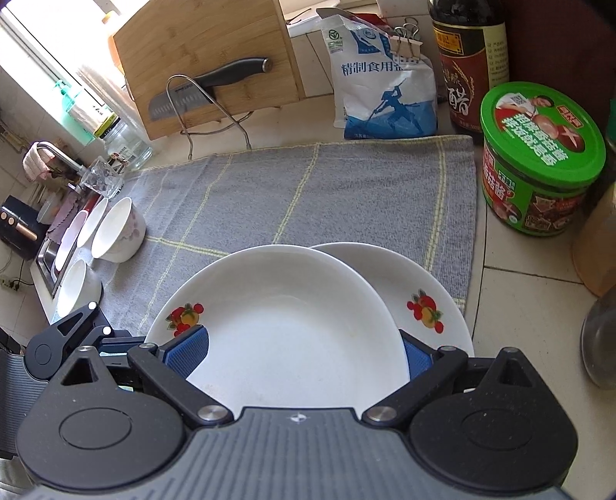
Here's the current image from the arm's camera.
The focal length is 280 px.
Q: Kindly provide the distance between point [196, 69] and point [92, 235].
A) 17.7 centimetres
B) 32.5 centimetres
C) 59.8 centimetres
A: B
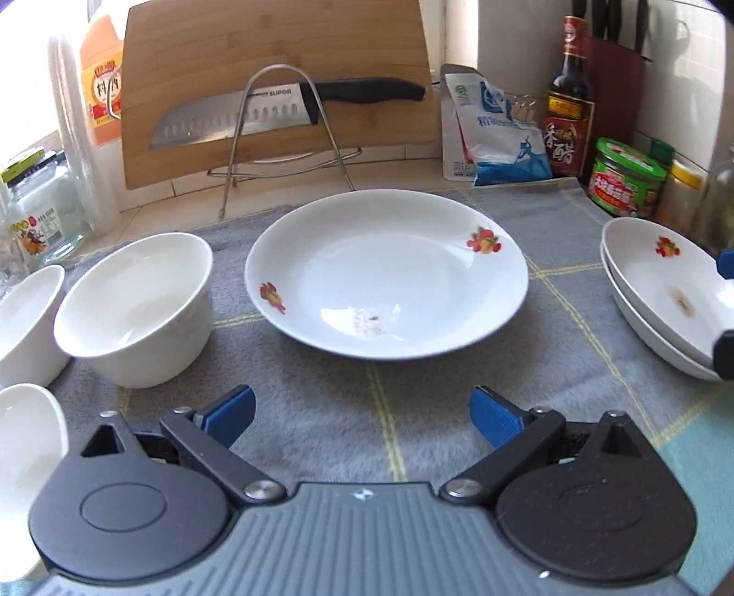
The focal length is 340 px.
Q: Kindly provide the distance between point [158, 127] and point [249, 196].
A) 7.0 centimetres
B) 3.6 centimetres
C) 13.8 centimetres
D) 1.8 centimetres
A: C
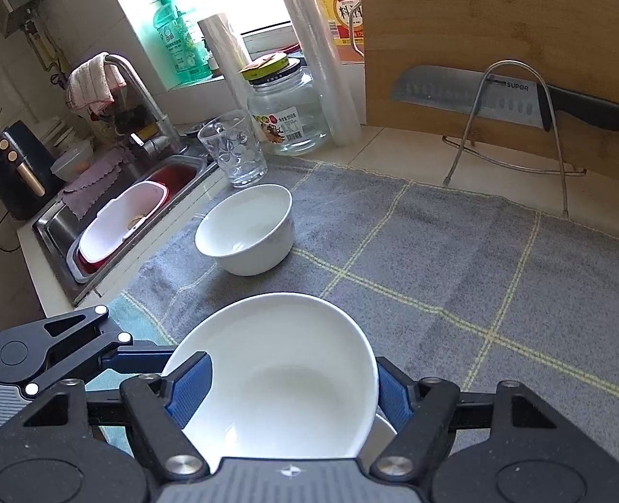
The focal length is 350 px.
Q: Kindly provide the distance between point [94, 14] and point [460, 321].
A) 112.5 centimetres
B) 17.0 centimetres
C) 31.9 centimetres
D) 59.9 centimetres
A: A
